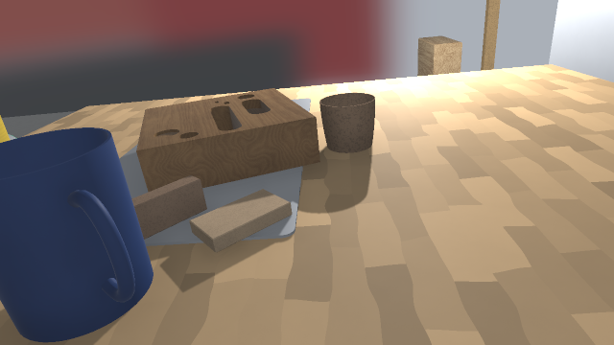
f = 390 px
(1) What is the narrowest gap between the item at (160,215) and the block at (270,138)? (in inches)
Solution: 1.6
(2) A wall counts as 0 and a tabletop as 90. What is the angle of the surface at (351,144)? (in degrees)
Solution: 7
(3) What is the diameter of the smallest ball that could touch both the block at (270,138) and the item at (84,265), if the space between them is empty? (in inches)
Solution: 4.0
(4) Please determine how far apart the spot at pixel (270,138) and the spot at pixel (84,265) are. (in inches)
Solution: 10.0
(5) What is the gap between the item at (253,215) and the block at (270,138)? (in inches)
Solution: 2.6
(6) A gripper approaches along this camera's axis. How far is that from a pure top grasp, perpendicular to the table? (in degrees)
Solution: 66
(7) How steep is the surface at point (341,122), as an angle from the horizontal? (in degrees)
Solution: 86
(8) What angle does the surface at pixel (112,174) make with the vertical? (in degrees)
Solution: 0
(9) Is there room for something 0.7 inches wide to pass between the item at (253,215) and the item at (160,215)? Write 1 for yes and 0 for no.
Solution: 1
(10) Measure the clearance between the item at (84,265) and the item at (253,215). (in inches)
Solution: 1.8
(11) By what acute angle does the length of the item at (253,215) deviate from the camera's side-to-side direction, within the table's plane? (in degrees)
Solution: 40
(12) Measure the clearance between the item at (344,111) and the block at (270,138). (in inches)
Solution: 0.9
